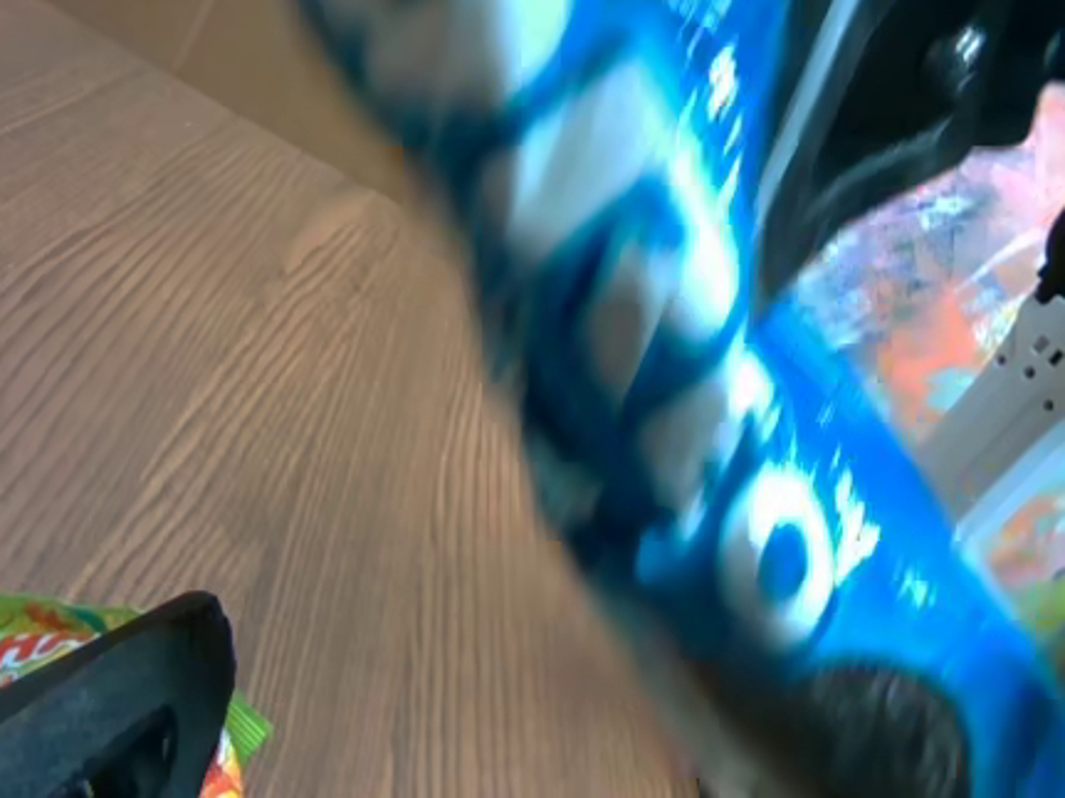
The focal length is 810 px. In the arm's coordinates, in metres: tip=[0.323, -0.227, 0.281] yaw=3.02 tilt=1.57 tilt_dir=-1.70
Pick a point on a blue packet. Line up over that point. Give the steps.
Blue packet: at (549, 40)
Going straight down, the gripper lands at: (634, 639)
Gap right in the image ≈ -0.043 m
Gap up in the image ≈ -0.011 m (measured parallel to the ground, though from here the point appears above the landing spot)
Image right, in the arm's axes = (cos(yaw), sin(yaw)) = (cos(3.02), sin(3.02)) = (-0.993, 0.121)
Image up, in the arm's axes = (-sin(yaw), cos(yaw)) = (-0.121, -0.993)
Move = gap right * image right + gap up * image up = -0.043 * (-0.993, 0.121) + (-0.011) * (-0.121, -0.993) = (0.044, 0.006) m
Target = tip + move = (0.323, -0.227) + (0.044, 0.006) = (0.367, -0.221) m
Distance to move = sqrt(0.044^2 + 0.006^2) = 0.044 m
Already lined up (within 0.02 m)? 0.044 >= 0.02, so no
